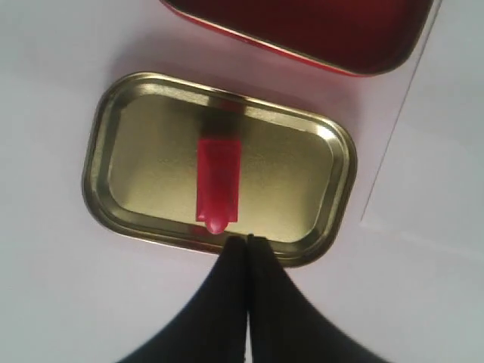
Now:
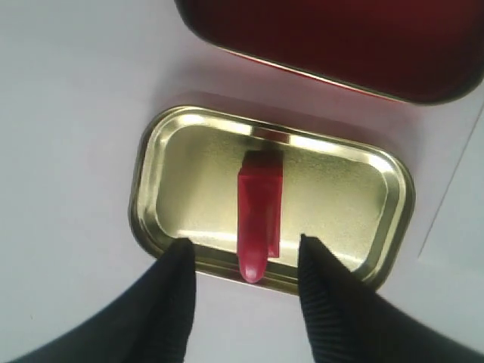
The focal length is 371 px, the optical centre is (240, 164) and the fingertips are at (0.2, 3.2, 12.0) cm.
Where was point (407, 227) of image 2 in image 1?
[350, 192]
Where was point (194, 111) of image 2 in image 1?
[154, 79]
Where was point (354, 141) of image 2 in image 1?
[303, 110]
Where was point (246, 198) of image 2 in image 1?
[206, 167]
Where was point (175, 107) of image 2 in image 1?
[135, 74]
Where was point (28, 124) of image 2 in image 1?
out of view
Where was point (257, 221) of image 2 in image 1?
[216, 189]
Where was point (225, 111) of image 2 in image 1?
[185, 79]
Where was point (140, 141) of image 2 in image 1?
[96, 109]
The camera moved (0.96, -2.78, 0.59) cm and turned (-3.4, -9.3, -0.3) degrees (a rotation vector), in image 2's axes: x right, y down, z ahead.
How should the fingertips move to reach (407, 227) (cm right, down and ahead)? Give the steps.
In image 1: (350, 192)
Lens distortion: small
Corrected for the turn = (350, 192) rotated by (3.4, 9.3, 0.3) degrees = (419, 172)
Disparity in y = 172 − 227 = -55 px
Pixels from centre = 172 − 164 = 8 px
Depth = (focal length × move down − pixels from centre × move ahead) / disparity = (371 × (-2.78) − 8 × 0.59) / (-55) = (-1031.38 − 4.72) / (-55) = -1036.1 / (-55) = 18.8 cm
Right of the camera = (x − centre x) × depth / focal length = (407 − 240) × 18.8 / 371 = 8.5 cm
Down from the camera = (y − centre y) × depth / focal length = (227 − 164) × 18.8 / 371 = 3.2 cm
Offset = (right, down, depth) − fingertips = (8.5, 3.2, 18.8) − (0.2, 3.2, 12.0) = (8.3, 0.0, 6.8) cm
Between the fingers? no
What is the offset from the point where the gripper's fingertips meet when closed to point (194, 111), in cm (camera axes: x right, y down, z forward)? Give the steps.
In image 1: (154, 79)
Lens distortion: small
Corrected for the turn = (154, 79) rotated by (3.4, 9.3, 0.3) degrees = (215, 57)
Disparity in y = 57 − 111 = -54 px
Pixels from centre = 57 − 164 = -107 px
Depth = (focal length × move down − pixels from centre × move ahead) / disparity = (371 × (-2.78) − (-107) × 0.59) / (-54) = (-1031.38 − (-63.13)) / (-54) = -968.25 / (-54) = 17.9 cm
Right of the camera = (x − centre x) × depth / focal length = (194 − 240) × 17.9 / 371 = -2.2 cm
Down from the camera = (y − centre y) × depth / focal length = (111 − 164) × 17.9 / 371 = -2.6 cm
Offset = (right, down, depth) − fingertips = (-2.2, -2.6, 17.9) − (0.2, 3.2, 12.0) = (-2.4, -5.8, 5.9) cm
Between the fingers? no
